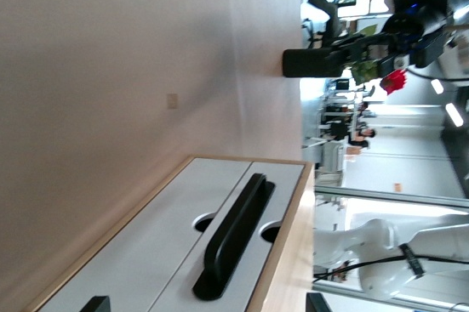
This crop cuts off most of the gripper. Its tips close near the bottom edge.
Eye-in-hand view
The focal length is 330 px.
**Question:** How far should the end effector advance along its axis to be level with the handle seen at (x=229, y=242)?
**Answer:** 0.160 m

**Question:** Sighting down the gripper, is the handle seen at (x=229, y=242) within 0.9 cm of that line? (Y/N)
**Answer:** N

